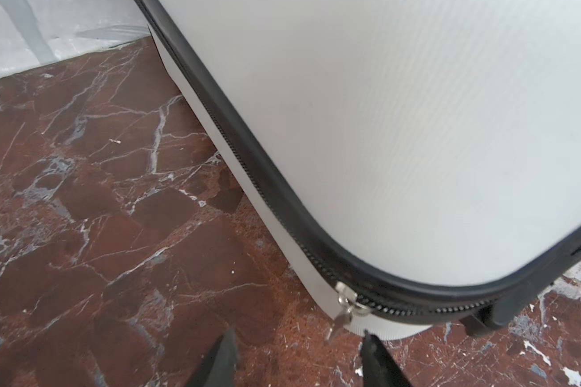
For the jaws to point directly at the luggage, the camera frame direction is up.
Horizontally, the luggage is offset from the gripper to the right.
